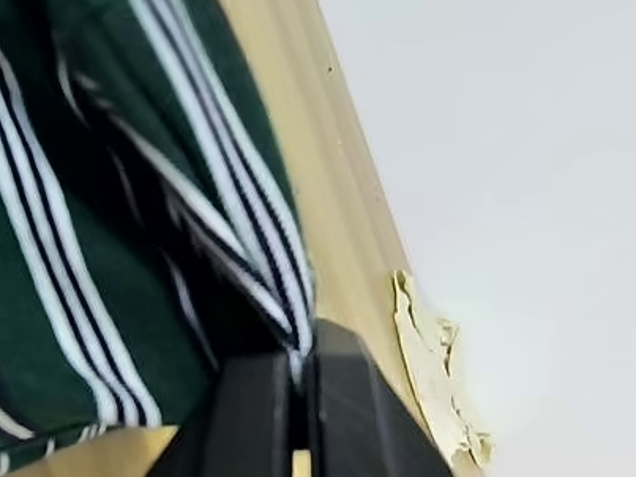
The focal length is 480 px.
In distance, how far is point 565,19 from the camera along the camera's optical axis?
60.9 cm

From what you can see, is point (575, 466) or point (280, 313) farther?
point (575, 466)

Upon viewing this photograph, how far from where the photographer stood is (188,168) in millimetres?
82

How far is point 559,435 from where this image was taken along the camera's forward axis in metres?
0.61

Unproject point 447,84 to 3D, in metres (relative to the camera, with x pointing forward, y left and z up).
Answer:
(0.647, -0.156, 0.187)

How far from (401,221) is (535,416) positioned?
0.29 meters

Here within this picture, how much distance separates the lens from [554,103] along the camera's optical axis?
615 mm

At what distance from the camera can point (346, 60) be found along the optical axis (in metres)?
0.68

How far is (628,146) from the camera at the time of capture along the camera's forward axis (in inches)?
23.47

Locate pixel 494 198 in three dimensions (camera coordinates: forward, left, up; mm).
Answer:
(632, -213, 46)

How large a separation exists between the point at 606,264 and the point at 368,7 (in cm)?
42.7

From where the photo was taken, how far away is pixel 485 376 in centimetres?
63.6

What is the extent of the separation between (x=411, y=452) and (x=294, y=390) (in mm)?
19

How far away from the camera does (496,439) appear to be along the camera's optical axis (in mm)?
633

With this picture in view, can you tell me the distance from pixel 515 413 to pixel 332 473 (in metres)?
0.65

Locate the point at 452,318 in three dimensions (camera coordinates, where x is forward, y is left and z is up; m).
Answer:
(0.647, -0.173, -0.106)

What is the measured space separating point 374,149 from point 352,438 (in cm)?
62.9

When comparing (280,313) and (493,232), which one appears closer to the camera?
(280,313)

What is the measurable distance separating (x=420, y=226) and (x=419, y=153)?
3.65 inches

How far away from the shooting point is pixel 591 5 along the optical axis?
0.60 metres
